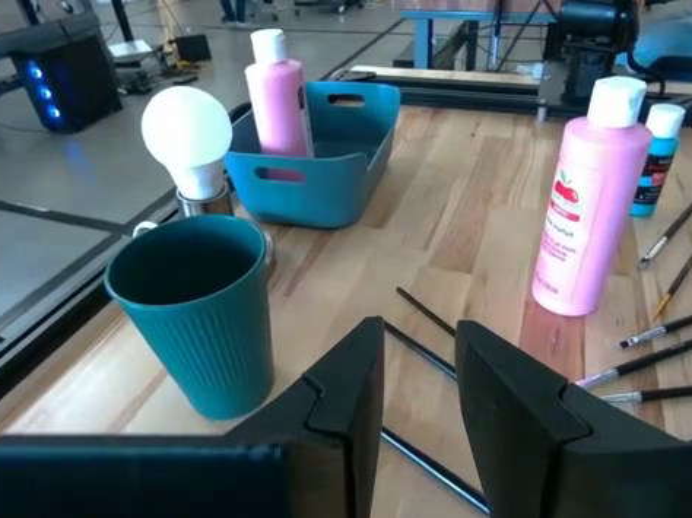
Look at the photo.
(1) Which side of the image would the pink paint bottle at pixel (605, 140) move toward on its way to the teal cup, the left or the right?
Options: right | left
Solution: left
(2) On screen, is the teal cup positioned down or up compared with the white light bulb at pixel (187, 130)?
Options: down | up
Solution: down
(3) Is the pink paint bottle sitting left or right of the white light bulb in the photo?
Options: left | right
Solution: right
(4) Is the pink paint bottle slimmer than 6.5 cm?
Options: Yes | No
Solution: Yes
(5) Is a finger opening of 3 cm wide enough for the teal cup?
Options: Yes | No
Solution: No
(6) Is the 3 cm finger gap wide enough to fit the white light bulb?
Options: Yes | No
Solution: No
